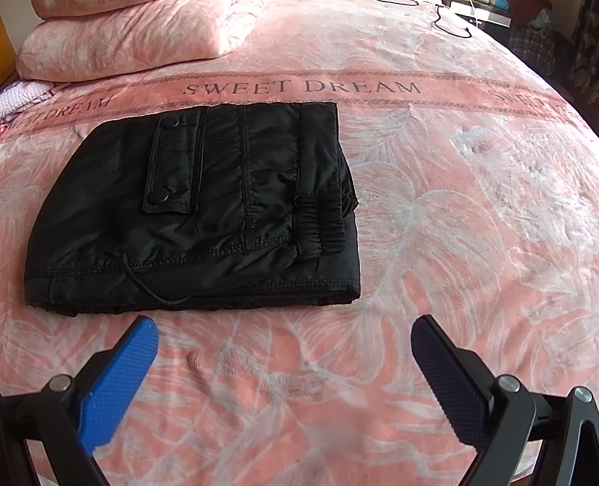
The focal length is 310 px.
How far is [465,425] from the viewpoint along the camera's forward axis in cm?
6.9

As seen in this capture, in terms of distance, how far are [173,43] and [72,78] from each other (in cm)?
30.3

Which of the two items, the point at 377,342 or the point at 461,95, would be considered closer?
the point at 377,342

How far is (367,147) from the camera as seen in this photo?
1.228 ft

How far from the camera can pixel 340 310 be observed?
0.263m

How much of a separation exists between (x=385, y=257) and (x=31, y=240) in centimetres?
36.0

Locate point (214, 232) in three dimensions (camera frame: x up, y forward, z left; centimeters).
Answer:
(0.8, 23.4, 6.5)

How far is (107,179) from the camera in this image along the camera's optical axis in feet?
0.846

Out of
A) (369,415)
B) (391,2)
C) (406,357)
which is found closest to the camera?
(369,415)

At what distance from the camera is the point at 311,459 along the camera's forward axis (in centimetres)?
18.9

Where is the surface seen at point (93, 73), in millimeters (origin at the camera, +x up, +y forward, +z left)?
(389, 519, 469)

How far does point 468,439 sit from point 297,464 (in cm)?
16.9

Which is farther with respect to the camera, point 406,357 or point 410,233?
point 410,233

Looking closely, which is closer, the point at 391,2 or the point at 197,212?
the point at 197,212

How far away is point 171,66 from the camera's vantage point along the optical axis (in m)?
0.543

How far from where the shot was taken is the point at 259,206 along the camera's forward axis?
0.790 ft

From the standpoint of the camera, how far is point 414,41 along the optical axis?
60.3cm

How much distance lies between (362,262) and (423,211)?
97 mm

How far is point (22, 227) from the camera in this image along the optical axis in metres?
0.315

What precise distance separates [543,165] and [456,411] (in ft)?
1.566

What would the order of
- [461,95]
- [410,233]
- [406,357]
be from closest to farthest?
[406,357], [410,233], [461,95]

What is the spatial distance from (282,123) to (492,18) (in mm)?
1793

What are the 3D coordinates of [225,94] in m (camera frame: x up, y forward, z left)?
(0.243, 0.457, 0.119)
